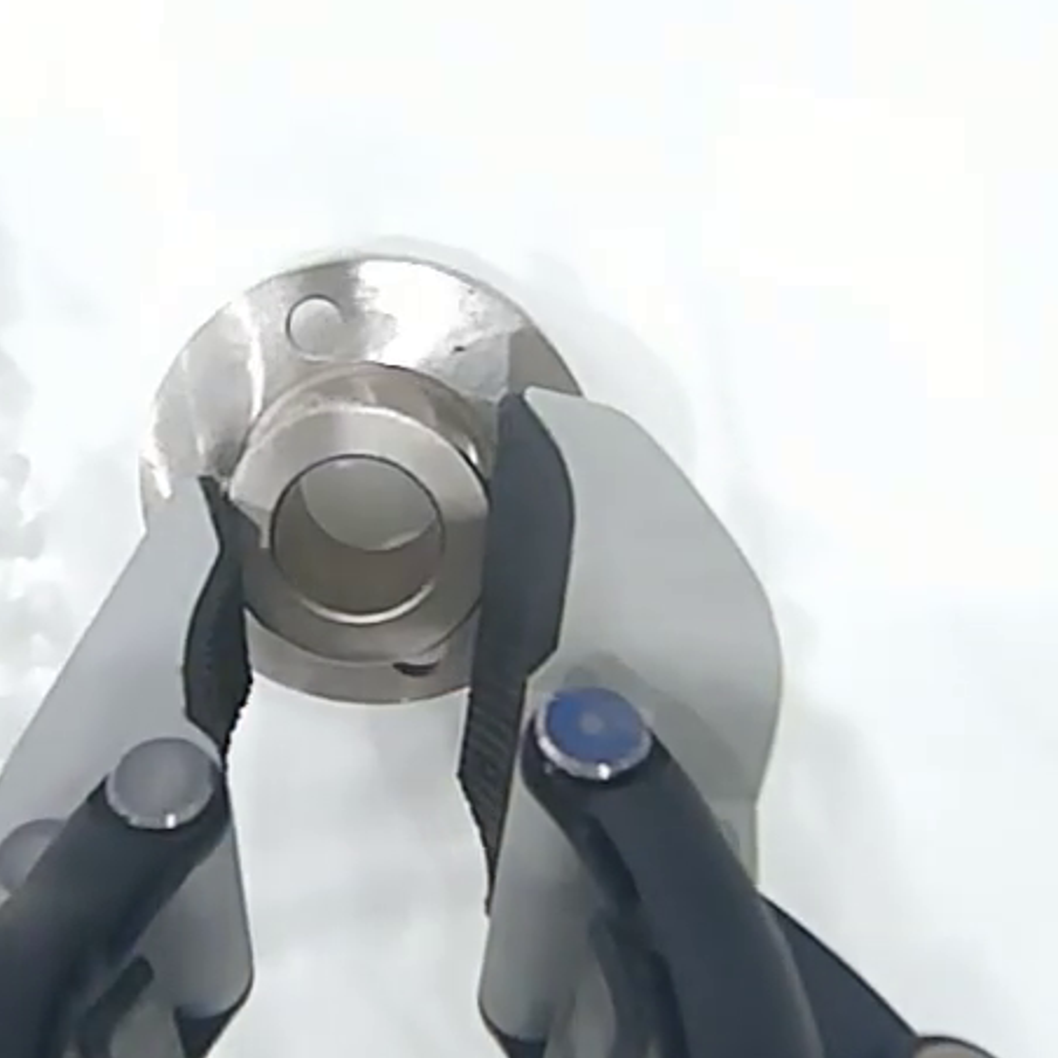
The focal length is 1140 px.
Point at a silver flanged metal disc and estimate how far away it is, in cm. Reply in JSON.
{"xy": [340, 396], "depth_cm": 11.8}
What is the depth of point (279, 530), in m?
0.12
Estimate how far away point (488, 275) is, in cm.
14.5
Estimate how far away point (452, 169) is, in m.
0.14
